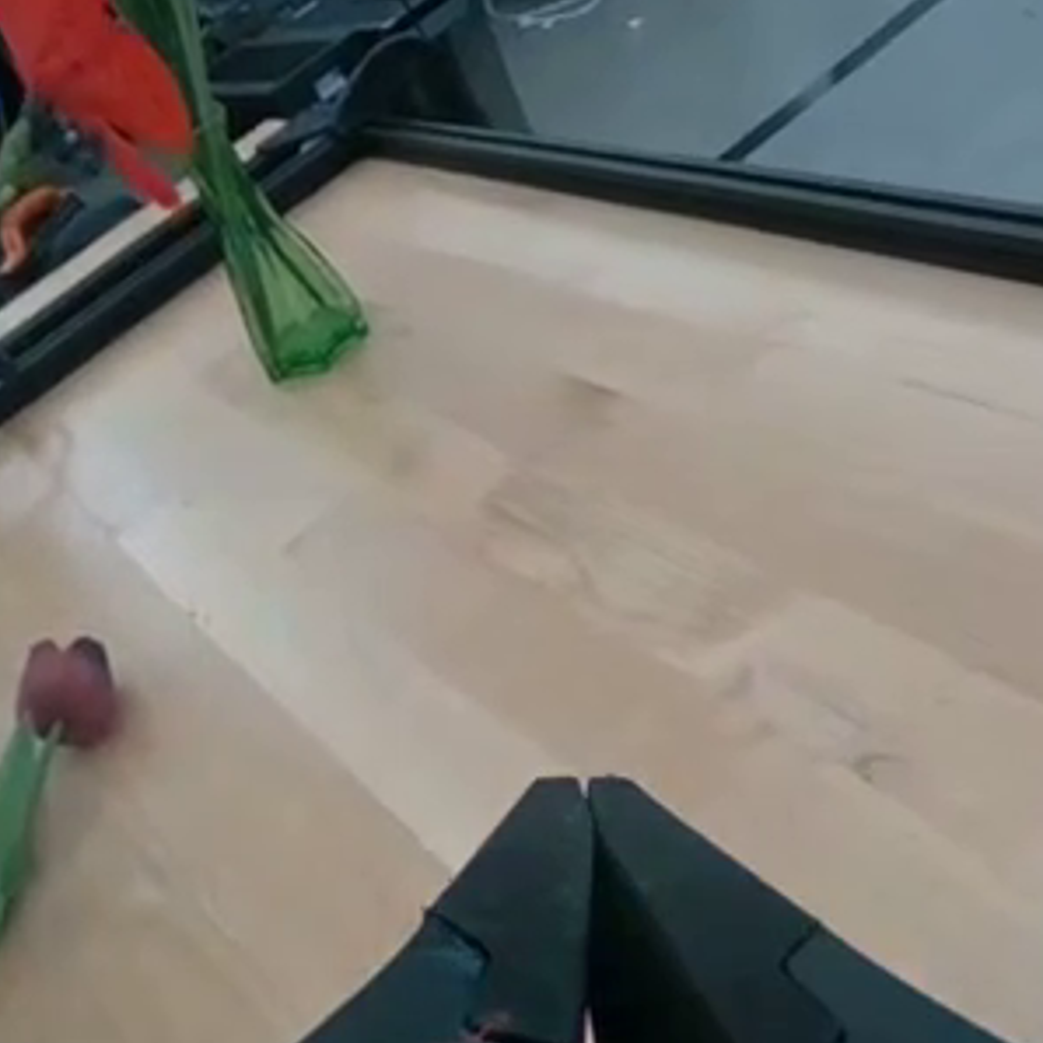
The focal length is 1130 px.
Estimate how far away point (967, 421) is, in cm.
38.0
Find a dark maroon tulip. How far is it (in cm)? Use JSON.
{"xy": [71, 705], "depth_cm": 43.6}
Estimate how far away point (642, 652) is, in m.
0.367
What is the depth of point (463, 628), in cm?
40.8
